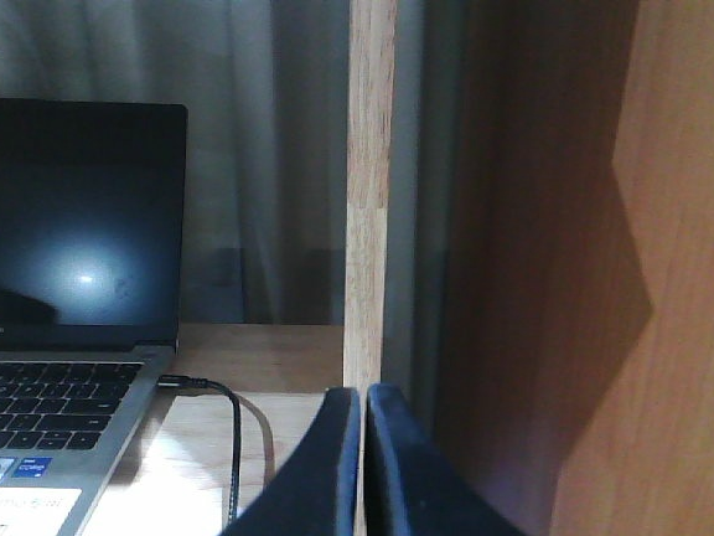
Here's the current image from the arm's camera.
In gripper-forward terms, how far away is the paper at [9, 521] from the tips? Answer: 17 cm ahead.
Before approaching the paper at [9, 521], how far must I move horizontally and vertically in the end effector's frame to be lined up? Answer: You'd move 19 cm to the left and 18 cm down.
